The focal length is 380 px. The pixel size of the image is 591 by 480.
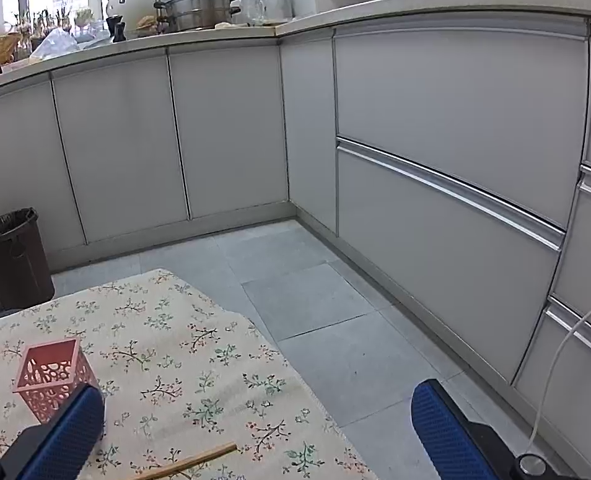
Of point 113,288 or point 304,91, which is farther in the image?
point 304,91

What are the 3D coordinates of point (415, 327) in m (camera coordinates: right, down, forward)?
(0.318, 0.222, 0.952)

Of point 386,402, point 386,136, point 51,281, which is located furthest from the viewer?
point 51,281

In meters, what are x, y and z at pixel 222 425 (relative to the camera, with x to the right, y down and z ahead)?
(-0.080, 0.209, 0.389)

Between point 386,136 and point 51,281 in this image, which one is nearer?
point 386,136

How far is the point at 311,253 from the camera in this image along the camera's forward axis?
1343mm

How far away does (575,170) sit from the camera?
0.448 metres

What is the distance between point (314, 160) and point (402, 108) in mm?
503

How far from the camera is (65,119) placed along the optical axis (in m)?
1.076

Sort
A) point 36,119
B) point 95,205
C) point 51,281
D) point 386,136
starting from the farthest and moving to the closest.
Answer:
point 95,205 > point 51,281 > point 36,119 > point 386,136

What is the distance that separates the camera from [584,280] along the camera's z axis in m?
0.461

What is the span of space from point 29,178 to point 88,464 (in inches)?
44.78

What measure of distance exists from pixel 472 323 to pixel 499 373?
122 millimetres

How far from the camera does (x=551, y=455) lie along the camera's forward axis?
546 millimetres

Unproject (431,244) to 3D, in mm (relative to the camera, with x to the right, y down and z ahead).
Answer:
(305, 6, 819)

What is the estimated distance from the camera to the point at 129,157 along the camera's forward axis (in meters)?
1.229

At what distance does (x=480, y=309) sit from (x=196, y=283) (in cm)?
83.5

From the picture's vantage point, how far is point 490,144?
1.966 feet

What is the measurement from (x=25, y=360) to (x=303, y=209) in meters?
1.183

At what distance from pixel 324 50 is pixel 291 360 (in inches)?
33.87

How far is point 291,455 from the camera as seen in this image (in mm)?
351

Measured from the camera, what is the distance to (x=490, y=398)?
2.327 ft
